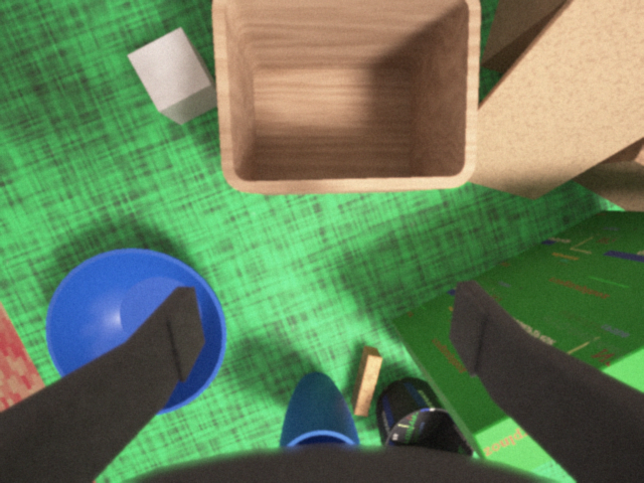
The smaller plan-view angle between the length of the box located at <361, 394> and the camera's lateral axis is 78°.
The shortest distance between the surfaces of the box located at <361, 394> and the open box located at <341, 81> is 13.3cm.
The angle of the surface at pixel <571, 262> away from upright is 0°.
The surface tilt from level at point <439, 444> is 85°.
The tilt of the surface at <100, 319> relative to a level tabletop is 47°.
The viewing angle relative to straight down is 8°.
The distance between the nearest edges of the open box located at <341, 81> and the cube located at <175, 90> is 1.8cm.
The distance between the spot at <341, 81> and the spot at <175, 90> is 12.1cm.
